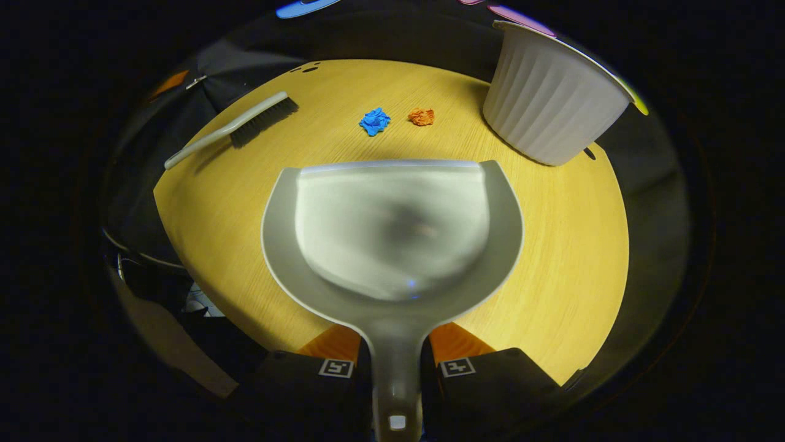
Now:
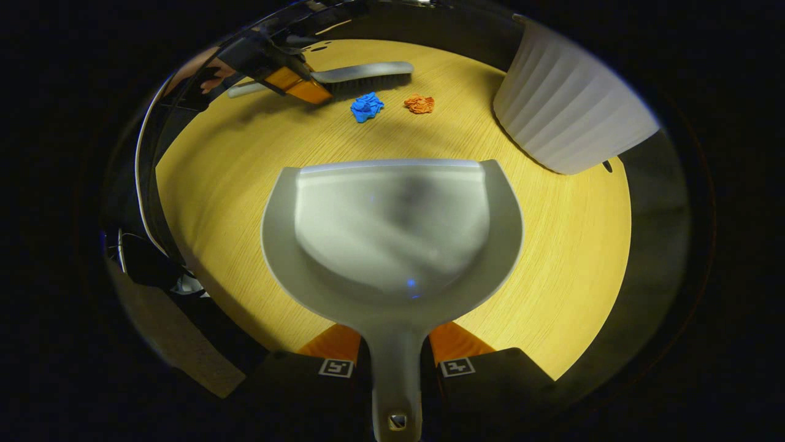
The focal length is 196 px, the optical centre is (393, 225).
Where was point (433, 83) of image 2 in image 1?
[427, 97]
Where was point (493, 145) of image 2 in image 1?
[490, 148]
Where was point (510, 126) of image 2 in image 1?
[502, 128]
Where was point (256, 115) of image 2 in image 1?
[262, 132]
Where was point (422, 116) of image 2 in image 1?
[425, 127]
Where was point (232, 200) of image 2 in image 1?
[247, 212]
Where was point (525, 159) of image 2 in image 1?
[519, 157]
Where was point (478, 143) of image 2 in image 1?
[476, 148]
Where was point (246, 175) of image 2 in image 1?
[261, 187]
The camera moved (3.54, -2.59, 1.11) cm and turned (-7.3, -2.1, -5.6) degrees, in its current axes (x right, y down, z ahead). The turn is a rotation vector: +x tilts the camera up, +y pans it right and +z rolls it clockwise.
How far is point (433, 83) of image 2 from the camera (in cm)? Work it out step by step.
Same point in image 1: (427, 97)
Lens distortion: too large to triangulate
Depth by eye ≈ 23.8 cm
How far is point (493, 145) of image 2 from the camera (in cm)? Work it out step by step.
Same point in image 1: (490, 148)
Lens distortion: too large to triangulate
Depth by eye ≈ 20.4 cm
